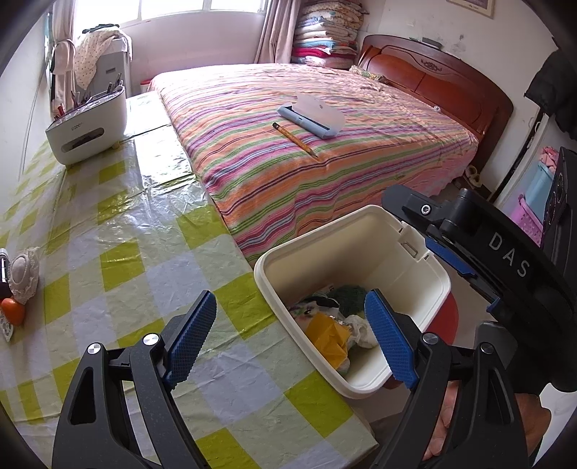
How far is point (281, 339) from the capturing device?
178 mm

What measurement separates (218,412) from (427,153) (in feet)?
2.818

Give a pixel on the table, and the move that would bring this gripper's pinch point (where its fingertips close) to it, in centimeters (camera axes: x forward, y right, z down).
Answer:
(108, 231), offset (8.8, -23.5, -4.3)

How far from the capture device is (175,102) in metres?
0.566

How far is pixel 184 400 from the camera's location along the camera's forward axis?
128 millimetres

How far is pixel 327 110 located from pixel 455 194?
5.012ft

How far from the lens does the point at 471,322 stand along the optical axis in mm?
706

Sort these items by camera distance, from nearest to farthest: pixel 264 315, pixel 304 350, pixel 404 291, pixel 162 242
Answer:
pixel 304 350
pixel 264 315
pixel 162 242
pixel 404 291

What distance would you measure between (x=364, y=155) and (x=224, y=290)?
40.2cm

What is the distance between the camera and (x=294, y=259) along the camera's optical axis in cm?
24.5

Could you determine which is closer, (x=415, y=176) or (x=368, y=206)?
(x=368, y=206)

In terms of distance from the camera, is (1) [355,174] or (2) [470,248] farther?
(1) [355,174]

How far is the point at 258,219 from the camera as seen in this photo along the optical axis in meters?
0.320

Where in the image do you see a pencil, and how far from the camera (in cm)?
(294, 139), 39.6 cm

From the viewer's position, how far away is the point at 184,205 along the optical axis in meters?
0.263

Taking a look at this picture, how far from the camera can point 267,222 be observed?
0.334 meters

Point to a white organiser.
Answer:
[87, 126]

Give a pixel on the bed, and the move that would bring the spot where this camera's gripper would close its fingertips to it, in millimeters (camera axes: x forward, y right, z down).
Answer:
(324, 162), offset (254, 64, -170)

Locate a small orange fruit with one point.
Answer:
[12,312]

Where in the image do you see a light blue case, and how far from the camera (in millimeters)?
(312, 115), 453 millimeters

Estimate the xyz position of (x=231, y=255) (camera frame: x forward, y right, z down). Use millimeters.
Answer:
(225, -60, 20)

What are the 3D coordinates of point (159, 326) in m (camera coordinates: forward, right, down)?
(0.165, -0.117, 0.081)

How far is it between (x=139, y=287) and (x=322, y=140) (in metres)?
0.403
